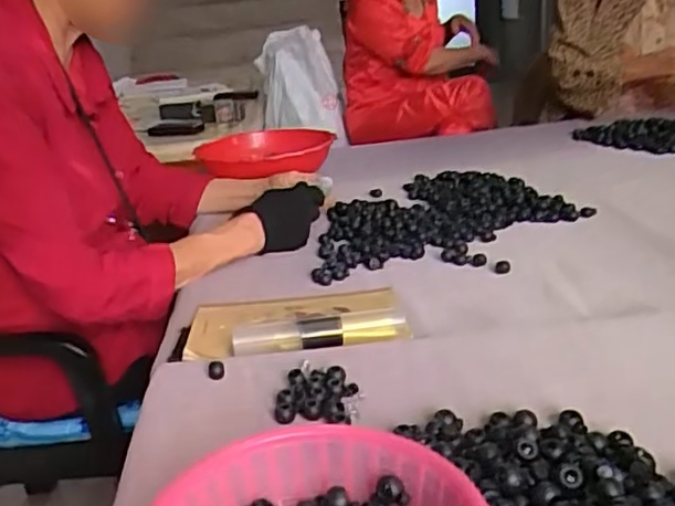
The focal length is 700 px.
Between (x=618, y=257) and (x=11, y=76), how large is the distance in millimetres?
684

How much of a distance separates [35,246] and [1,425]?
11.05 inches

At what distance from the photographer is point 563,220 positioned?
0.918m

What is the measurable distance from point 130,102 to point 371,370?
97.06 inches

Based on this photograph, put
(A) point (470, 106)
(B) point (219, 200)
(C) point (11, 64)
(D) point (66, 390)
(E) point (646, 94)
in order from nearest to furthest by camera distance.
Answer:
(C) point (11, 64) < (D) point (66, 390) < (B) point (219, 200) < (E) point (646, 94) < (A) point (470, 106)

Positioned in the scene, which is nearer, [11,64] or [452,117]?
[11,64]

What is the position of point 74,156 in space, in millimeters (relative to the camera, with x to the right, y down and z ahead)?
(-315, -116, 815)

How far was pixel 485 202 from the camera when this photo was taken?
0.946m

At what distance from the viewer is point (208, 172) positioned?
3.564ft

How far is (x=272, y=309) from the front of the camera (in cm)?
72.4

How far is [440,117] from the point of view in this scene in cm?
195.1

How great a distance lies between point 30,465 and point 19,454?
2.1 centimetres

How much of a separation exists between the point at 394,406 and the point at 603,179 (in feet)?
2.379

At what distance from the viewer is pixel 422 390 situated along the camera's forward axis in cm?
52.5

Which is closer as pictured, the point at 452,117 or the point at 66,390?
the point at 66,390

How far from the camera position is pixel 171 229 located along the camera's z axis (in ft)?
3.489

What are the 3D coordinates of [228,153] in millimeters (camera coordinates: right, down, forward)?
(-200, -182, 1263)

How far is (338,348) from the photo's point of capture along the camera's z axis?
0.605 m

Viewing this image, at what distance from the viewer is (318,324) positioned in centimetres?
61.6

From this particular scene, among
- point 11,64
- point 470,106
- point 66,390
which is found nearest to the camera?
point 11,64

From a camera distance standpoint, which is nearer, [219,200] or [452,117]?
[219,200]

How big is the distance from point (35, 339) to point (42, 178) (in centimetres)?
18.2

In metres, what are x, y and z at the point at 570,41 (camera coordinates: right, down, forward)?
(0.465, -0.424, 1.453)
